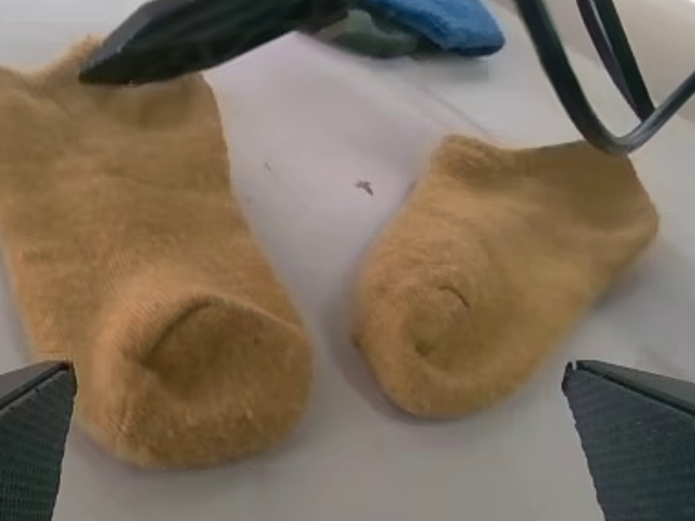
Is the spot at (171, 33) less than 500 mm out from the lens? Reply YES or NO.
YES.
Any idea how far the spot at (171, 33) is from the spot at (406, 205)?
Best guess: 100 mm.
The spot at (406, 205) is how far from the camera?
Roughly 261 mm from the viewpoint.
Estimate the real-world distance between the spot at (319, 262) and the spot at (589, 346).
It's about 94 mm.
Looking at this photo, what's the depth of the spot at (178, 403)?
Roughly 156 mm.
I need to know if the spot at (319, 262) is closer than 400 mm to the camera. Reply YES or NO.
YES.
